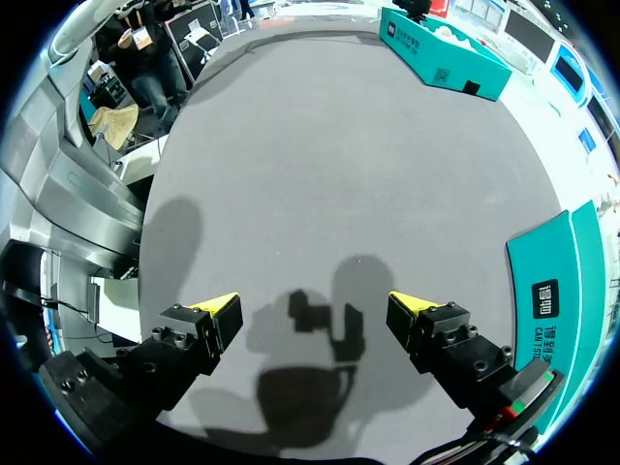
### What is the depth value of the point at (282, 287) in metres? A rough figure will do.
0.23 metres

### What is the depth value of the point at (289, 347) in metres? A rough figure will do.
0.21 metres

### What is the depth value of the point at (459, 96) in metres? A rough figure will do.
0.35 metres

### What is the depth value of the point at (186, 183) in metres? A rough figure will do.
0.30 metres

